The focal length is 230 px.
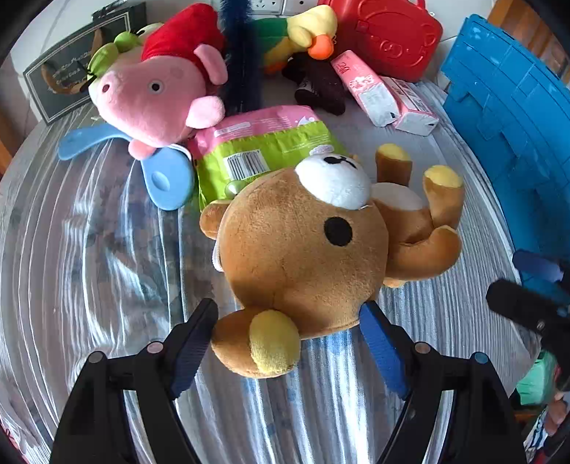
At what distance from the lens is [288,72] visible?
1.052 feet

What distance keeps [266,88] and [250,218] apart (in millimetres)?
301

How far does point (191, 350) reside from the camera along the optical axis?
77mm

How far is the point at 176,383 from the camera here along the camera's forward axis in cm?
5.9

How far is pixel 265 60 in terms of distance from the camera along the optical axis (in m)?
0.270

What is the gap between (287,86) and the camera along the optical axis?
1.057 ft

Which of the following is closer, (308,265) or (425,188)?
(308,265)

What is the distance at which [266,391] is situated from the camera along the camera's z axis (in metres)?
0.146

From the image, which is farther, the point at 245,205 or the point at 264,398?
the point at 264,398

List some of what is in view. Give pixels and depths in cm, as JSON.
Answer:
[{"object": "green-pink packet", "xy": [258, 149], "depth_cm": 21.0}]

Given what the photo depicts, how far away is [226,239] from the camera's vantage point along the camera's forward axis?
0.117m

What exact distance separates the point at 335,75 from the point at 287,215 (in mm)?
294

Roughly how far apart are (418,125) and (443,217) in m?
0.278

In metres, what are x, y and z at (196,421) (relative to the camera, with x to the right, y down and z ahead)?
(-0.072, 0.151, 0.123)

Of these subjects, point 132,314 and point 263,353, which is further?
point 132,314

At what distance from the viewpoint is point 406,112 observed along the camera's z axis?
279 millimetres

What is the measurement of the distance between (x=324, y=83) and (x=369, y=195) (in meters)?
0.251

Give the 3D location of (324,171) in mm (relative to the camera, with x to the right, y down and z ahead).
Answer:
(20, -31, 113)
